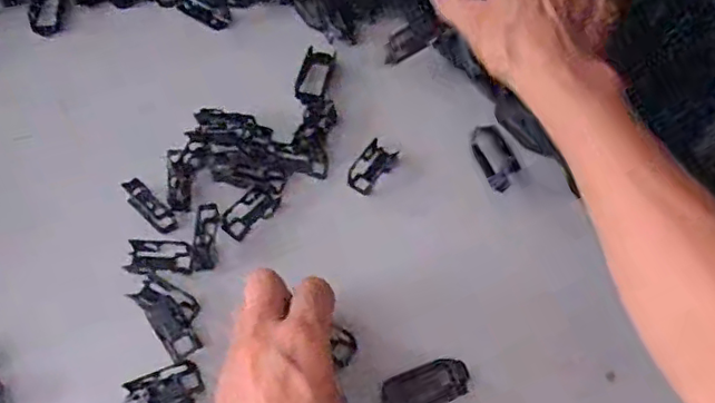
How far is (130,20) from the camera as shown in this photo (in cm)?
51.0

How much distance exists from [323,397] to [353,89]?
25.0cm

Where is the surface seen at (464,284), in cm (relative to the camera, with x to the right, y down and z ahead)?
(6.9, 5.3, 41.5)

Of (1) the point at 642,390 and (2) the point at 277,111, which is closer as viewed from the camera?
(1) the point at 642,390

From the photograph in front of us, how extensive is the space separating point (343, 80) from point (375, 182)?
89 mm

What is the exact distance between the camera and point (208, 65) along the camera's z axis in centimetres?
48.7

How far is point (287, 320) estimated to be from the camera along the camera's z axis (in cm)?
30.6

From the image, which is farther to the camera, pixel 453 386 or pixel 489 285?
pixel 489 285

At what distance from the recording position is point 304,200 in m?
0.429

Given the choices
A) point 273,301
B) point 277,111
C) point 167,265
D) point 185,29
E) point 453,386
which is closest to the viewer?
point 273,301

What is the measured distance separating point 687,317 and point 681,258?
2.7 centimetres

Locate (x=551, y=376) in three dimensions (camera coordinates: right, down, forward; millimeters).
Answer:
(116, 104, 386)

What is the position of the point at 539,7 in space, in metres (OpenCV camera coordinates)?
(0.107, -0.114, 0.379)

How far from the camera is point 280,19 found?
50.5 centimetres

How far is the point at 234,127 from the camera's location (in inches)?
17.50

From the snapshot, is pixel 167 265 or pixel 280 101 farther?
pixel 280 101

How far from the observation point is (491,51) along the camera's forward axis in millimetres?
390

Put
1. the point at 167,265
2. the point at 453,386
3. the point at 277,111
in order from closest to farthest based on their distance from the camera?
1. the point at 453,386
2. the point at 167,265
3. the point at 277,111

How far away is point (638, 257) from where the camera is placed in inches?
12.60

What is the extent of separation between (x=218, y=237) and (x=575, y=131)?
8.77 inches

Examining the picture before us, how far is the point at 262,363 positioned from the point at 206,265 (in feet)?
0.406

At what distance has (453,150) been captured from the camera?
1.459 ft

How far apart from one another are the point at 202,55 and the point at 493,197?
0.243 meters
